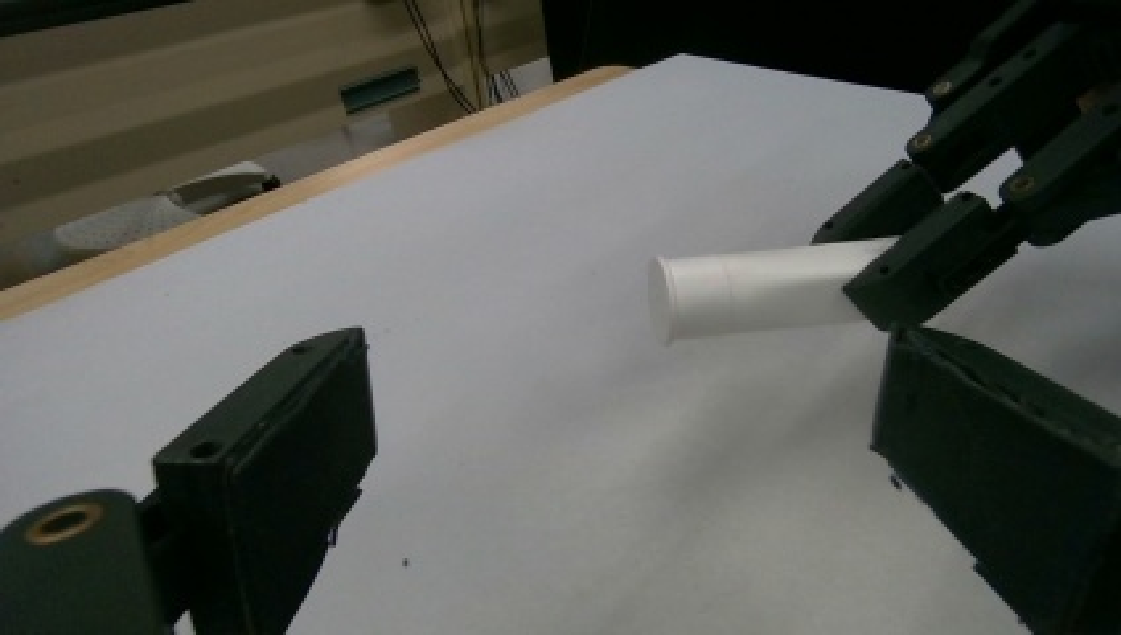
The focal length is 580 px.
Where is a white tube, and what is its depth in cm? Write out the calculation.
Position in the image: (723, 295)
Opposite edges: (770, 253), (777, 327)
Size in pixels = sqrt((777 - 770)**2 + (327 - 253)**2) = 74 px
Real size ~ 2.1 cm
Distance = focal length * real size / size in pixels = 580 * 2.1 / 74 = 16.5 cm
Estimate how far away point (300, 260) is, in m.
0.330
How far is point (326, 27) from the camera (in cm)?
126.0
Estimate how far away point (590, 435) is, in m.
0.210
